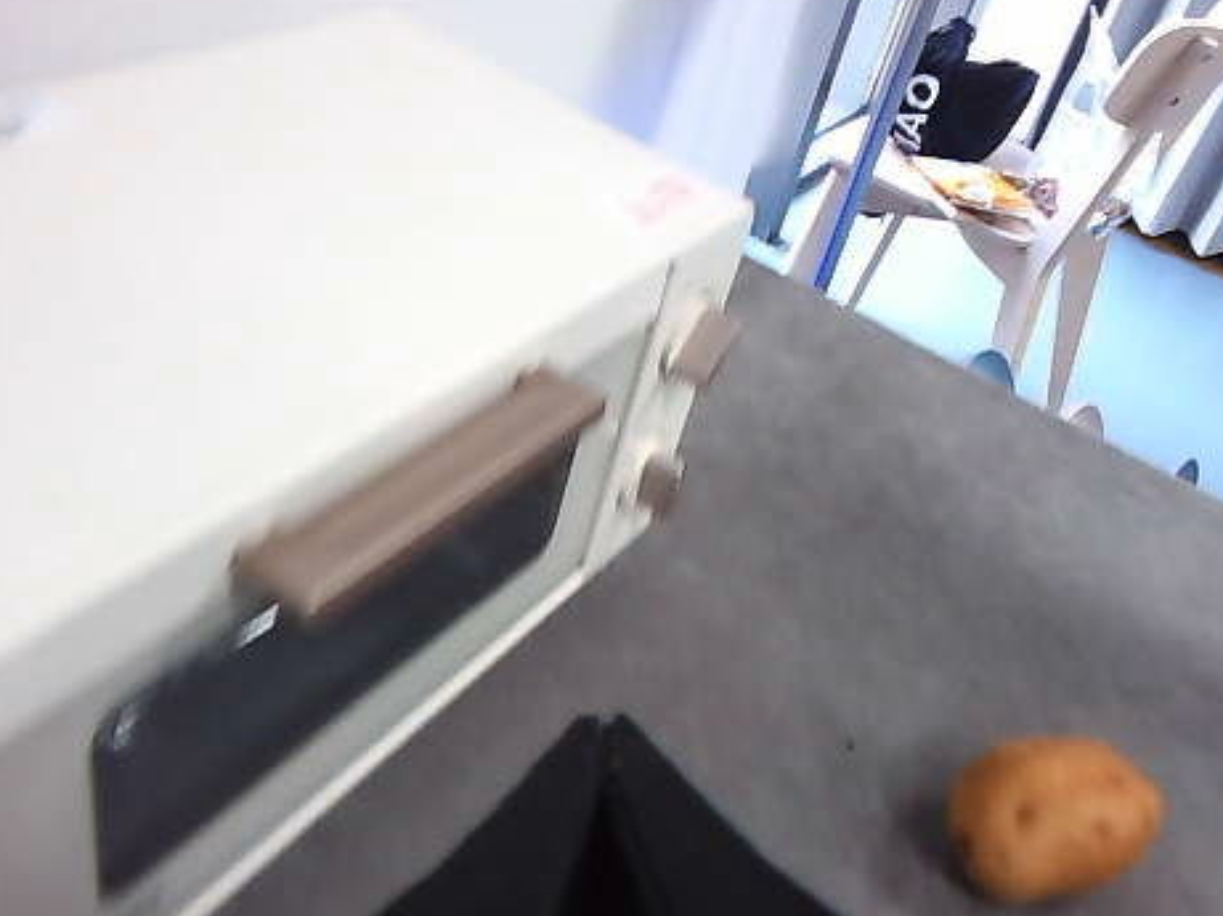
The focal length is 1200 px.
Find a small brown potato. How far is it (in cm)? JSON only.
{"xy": [1049, 816], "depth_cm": 48.3}
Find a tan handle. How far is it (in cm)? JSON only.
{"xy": [324, 564], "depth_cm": 30.6}
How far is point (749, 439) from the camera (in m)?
0.72
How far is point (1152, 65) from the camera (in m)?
1.56
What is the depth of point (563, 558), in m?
0.53
